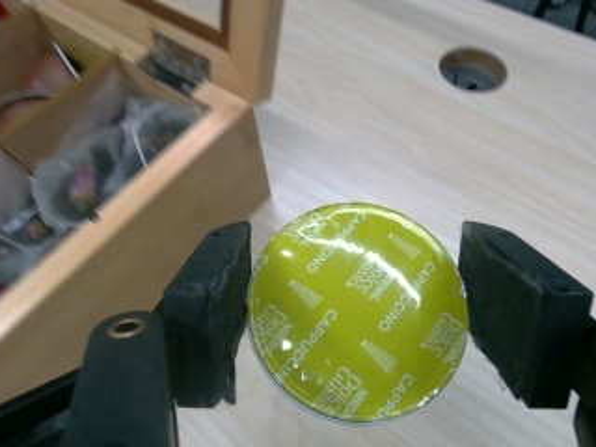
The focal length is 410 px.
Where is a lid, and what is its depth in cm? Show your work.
Pixel: (360, 311)
Edge pixels: (353, 203), (364, 421)
Span in the image = sqrt((364 - 353)^2 + (421 - 203)^2) = 218 px
Physical span: about 4.4 cm
Distance from the camera = focal length * physical span / span in the image = 410 * 4.4 / 218 = 8.3 cm
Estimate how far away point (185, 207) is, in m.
0.180
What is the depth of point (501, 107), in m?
0.281
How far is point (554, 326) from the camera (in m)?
0.066
